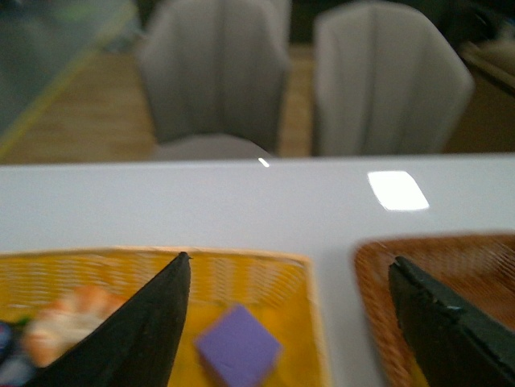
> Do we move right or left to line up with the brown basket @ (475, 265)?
right
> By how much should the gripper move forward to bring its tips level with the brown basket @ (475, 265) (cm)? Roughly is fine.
24
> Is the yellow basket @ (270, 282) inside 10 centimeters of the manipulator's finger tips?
no
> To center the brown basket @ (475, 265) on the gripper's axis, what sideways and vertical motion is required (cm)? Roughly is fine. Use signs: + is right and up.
(27, -21)
